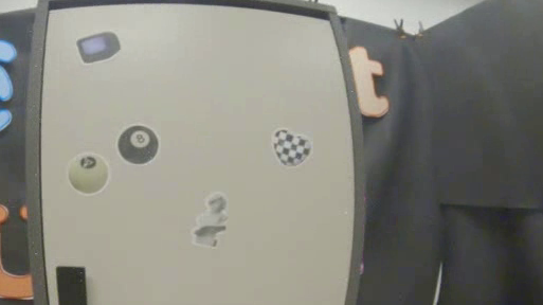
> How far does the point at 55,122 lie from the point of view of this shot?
304 mm
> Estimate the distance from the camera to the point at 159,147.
334 mm
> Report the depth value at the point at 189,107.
353 mm
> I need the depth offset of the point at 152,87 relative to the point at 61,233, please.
59 mm
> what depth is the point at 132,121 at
330 mm
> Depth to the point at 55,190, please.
291 mm
